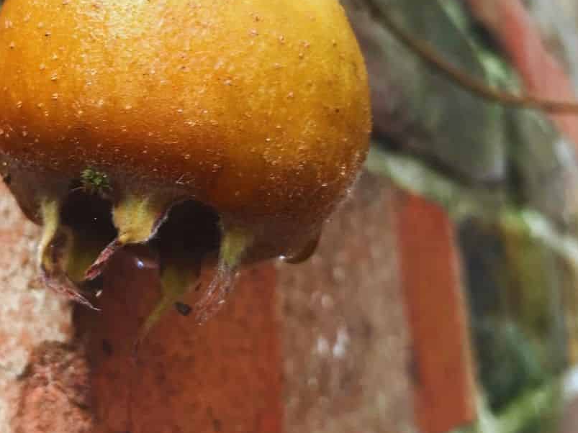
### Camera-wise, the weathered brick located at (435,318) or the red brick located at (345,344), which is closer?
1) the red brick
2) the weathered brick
1

